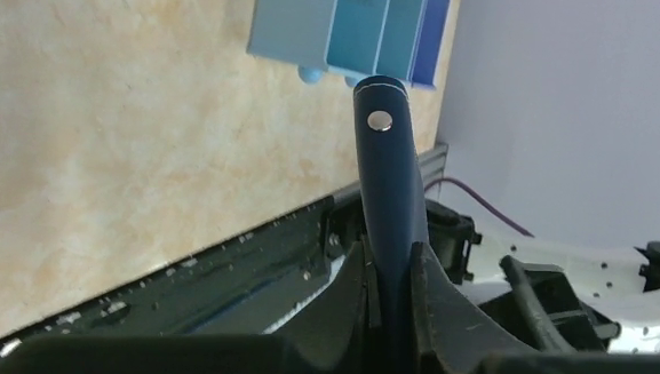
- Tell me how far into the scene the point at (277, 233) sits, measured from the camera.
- 19.1 inches, roughly.
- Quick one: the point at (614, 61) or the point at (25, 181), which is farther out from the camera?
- The point at (614, 61) is deeper.
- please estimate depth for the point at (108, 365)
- Close to 1.4 inches.
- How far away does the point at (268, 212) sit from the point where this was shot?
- Close to 18.4 inches.
